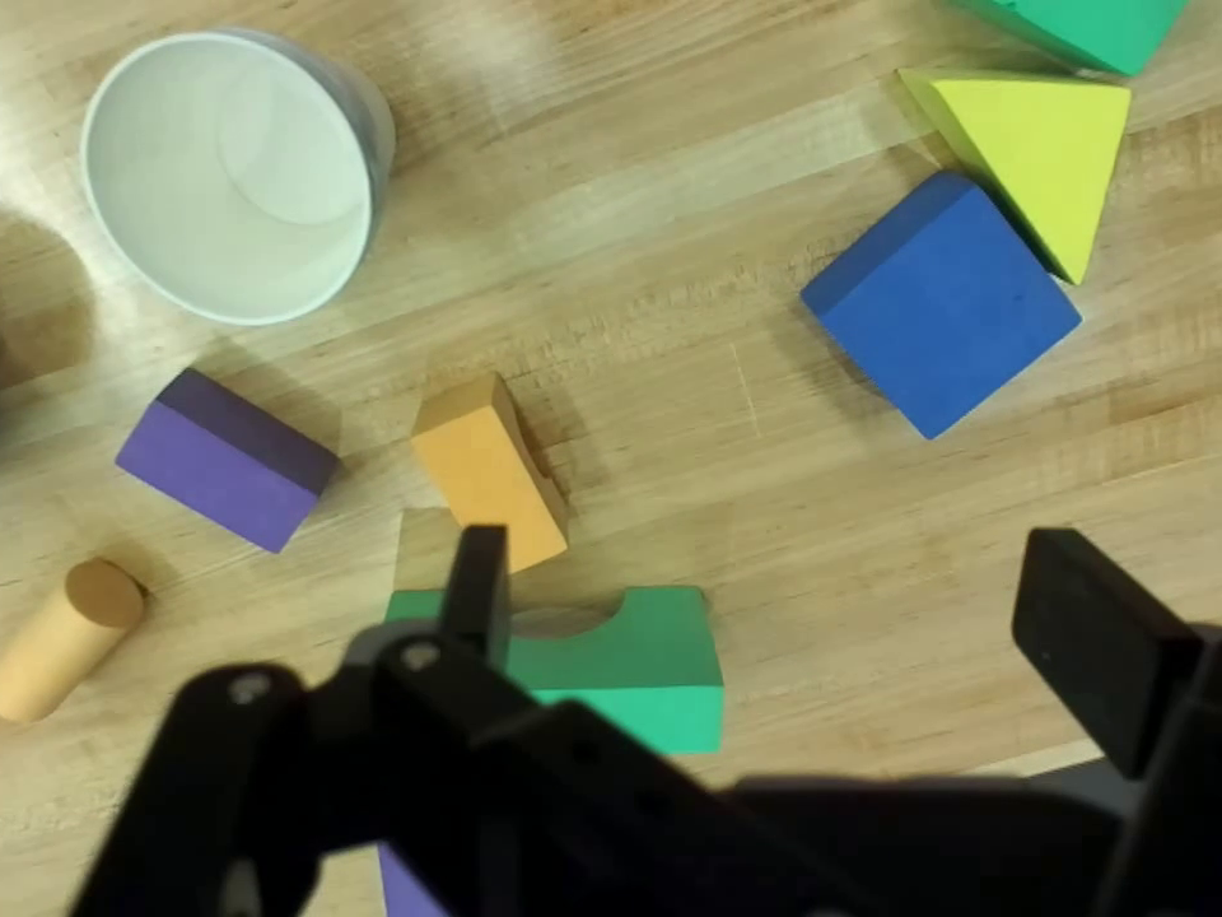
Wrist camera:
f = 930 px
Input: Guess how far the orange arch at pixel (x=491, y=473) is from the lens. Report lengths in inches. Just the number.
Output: 15.1
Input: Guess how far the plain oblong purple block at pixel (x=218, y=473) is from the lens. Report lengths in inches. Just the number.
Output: 15.0
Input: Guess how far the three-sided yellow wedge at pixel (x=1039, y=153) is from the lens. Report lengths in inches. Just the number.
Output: 13.1
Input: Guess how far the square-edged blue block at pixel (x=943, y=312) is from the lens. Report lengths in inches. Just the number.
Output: 14.2
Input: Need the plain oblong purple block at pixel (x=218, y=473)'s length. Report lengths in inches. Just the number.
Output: 2.9
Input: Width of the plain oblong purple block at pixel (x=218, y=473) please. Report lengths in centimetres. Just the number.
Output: 5.0
